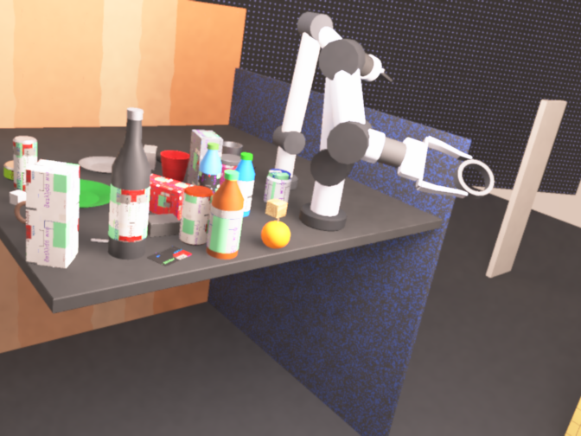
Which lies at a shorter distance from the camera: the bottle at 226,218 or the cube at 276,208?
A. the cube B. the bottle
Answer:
B
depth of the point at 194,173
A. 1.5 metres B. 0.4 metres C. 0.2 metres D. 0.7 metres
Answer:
A
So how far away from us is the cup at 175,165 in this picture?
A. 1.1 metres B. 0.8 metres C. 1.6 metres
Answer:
C
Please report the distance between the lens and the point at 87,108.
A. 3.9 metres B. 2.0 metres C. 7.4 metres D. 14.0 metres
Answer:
B
